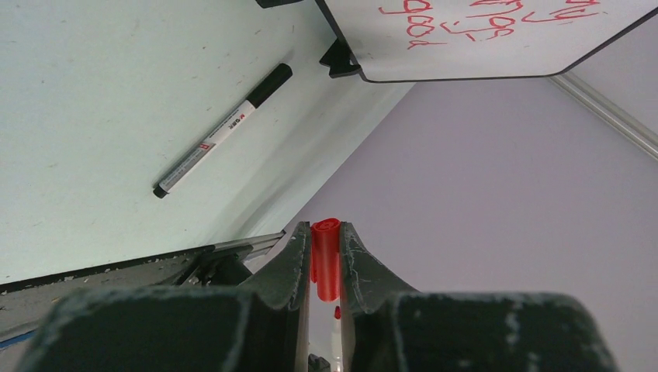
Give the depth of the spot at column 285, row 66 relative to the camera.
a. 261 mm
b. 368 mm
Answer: a.
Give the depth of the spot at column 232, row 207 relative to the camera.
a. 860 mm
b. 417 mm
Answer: b.
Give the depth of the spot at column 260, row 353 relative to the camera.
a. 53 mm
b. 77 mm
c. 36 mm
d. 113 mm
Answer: c.
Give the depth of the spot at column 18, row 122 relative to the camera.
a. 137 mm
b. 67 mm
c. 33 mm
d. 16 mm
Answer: a.
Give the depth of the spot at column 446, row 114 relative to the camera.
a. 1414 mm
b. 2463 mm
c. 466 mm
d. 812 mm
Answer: d.
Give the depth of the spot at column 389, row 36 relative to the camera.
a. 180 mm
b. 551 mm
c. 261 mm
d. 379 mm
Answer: c.
